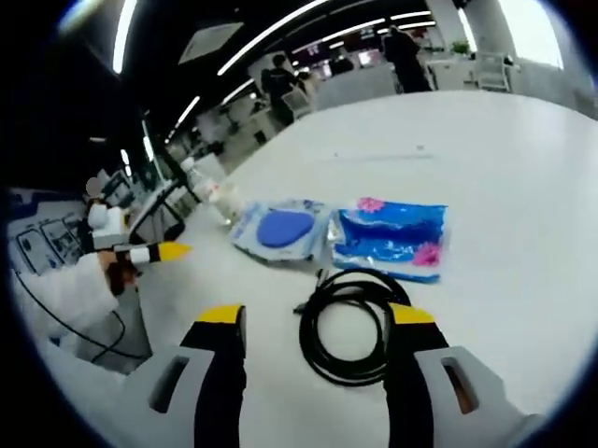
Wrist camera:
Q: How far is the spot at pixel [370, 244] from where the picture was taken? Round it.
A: around 22 cm
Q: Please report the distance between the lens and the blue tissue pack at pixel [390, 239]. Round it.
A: around 21 cm
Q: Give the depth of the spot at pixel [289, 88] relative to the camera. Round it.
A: around 260 cm
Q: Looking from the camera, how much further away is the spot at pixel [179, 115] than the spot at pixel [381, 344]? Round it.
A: around 337 cm
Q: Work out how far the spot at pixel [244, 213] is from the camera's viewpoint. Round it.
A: around 38 cm
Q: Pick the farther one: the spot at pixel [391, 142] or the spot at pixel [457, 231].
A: the spot at pixel [391, 142]
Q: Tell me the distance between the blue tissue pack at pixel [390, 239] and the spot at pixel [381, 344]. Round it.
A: around 11 cm
